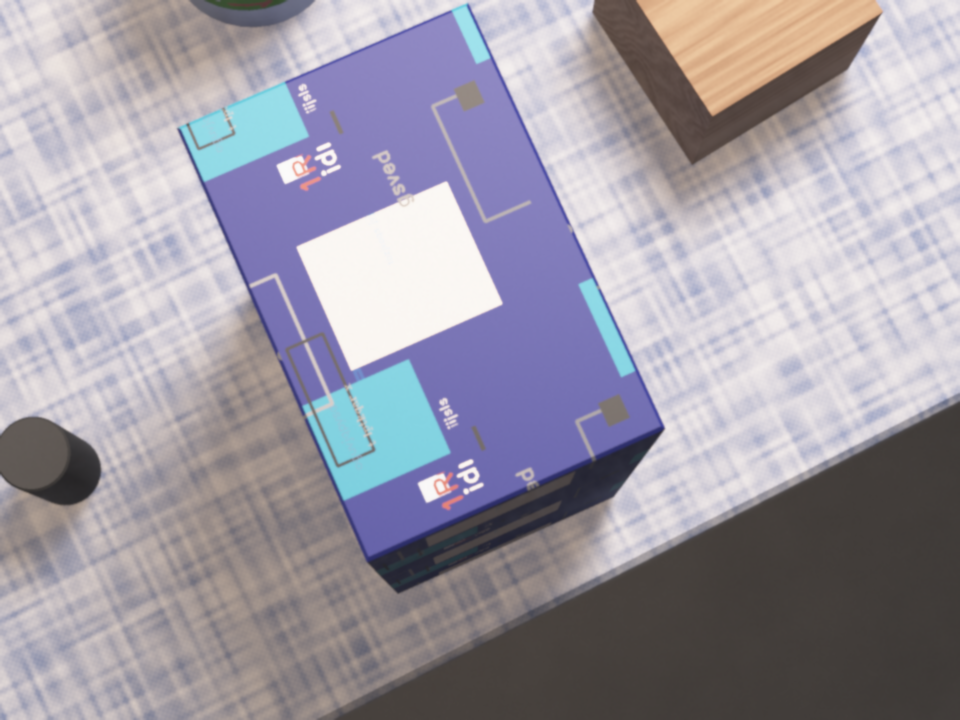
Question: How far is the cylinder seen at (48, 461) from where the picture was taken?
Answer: about 51.7 centimeters

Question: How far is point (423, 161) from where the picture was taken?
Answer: about 41.1 centimeters

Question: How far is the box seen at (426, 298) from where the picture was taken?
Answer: about 40.7 centimeters

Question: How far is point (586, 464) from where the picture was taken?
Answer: about 40.4 centimeters

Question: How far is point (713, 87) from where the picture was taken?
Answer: about 52.4 centimeters

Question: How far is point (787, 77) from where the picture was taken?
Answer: about 53.4 centimeters

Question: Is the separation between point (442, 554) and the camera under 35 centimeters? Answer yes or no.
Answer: no

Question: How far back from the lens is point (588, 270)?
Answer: about 40.8 centimeters

